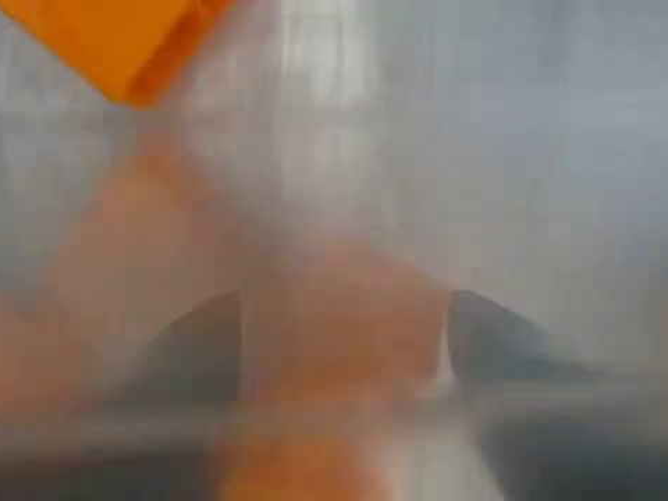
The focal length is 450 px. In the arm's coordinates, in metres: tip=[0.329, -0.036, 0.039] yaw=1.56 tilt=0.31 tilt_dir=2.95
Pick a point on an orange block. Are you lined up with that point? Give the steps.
Orange block: pixel (125, 41)
Spot straight below the gripper: (327, 297)
Error right in the picture ~ -0.055 m
Error up in the picture ~ 0.071 m
Picture right, in the arm's axes = (cos(yaw), sin(yaw)) = (cos(1.56), sin(1.56)) = (0.011, 1.000)
Picture up, in the arm's axes = (-sin(yaw), cos(yaw)) = (-1.000, 0.011)
Move = error right * picture right + error up * picture up = -0.055 * (0.011, 1.000) + 0.071 * (-1.000, 0.011) = (-0.072, -0.054) m
Goal = tip + move = (0.329, -0.036) + (-0.072, -0.054) = (0.257, -0.090) m
Length of the move = sqrt((-0.072)**2 + (-0.054)**2) = 0.090 m
Lined up (within 0.02 m)? 0.090 >= 0.02, so no
